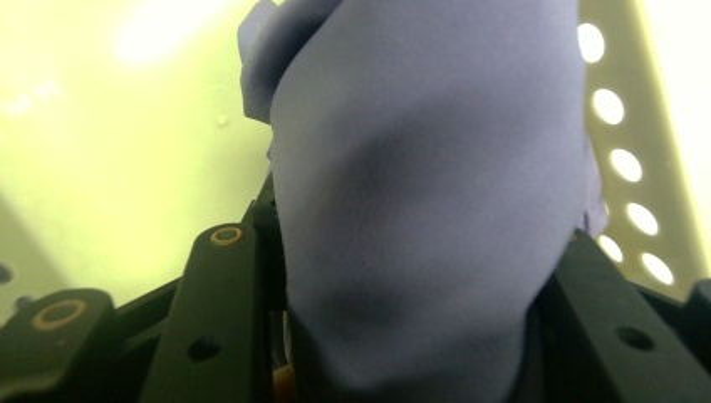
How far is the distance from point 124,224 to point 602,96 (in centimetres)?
21.1

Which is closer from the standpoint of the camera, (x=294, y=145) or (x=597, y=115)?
(x=294, y=145)

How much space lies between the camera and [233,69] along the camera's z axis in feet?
0.464

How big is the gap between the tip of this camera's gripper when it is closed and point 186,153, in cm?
8.5

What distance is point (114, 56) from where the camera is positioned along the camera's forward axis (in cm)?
13.8

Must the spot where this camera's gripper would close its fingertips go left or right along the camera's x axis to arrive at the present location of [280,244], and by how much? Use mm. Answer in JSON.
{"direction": "left", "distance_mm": 22}

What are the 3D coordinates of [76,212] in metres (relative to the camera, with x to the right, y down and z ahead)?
(-0.117, 0.004, 0.151)

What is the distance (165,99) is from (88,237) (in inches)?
2.71

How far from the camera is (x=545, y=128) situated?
0.057m

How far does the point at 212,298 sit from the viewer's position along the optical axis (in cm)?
6.3

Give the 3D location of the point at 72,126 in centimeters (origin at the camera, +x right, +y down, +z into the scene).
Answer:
(-11.2, -3.0, 14.3)

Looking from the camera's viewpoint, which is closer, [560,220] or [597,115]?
[560,220]

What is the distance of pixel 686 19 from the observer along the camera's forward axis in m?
0.147

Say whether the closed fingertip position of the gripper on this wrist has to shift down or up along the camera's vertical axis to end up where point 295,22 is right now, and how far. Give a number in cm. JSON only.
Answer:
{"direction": "up", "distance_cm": 3.1}

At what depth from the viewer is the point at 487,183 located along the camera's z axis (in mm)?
58

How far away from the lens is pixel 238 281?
0.068 meters

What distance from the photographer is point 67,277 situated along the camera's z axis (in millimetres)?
157

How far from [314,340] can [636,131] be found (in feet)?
0.548

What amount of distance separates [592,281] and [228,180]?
0.429 feet

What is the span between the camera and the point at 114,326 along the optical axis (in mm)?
63

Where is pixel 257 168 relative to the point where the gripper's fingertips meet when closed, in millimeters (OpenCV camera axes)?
(-46, -9, 44)

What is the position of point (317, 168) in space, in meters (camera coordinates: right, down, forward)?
(-0.007, -0.006, 0.064)

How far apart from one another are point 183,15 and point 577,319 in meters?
0.155

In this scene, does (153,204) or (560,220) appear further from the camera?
(153,204)
